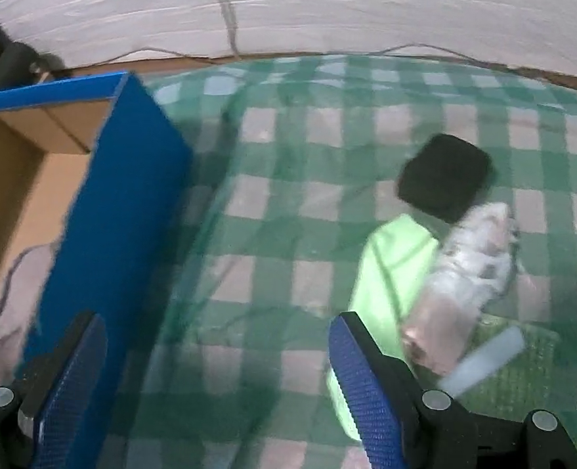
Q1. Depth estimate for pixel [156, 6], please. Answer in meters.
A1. Approximately 0.782 meters.

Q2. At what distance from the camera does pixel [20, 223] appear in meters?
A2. Approximately 0.371 meters.

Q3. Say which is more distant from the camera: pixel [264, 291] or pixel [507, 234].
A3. Pixel [264, 291].

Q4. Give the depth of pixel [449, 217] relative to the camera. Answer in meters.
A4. Approximately 0.268 meters.

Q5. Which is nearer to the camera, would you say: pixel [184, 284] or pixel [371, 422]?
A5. Pixel [371, 422].

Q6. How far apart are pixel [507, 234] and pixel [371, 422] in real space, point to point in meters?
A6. Approximately 0.215 meters.

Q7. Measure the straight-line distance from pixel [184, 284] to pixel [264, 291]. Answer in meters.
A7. Approximately 0.059 meters.

